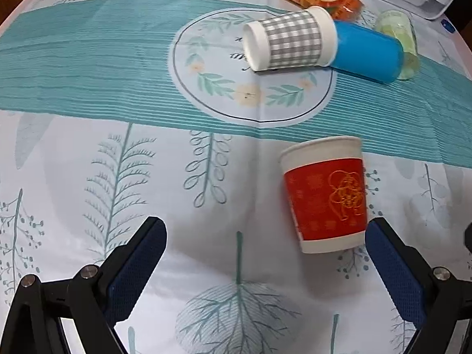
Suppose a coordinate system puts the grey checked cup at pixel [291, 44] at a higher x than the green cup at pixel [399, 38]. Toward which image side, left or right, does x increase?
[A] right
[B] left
B
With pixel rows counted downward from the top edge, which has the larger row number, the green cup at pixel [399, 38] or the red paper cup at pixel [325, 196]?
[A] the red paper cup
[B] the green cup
A
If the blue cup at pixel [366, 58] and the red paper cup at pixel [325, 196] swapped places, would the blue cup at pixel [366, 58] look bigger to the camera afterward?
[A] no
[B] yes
B
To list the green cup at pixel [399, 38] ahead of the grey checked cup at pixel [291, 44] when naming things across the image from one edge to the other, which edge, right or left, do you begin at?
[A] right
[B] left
A
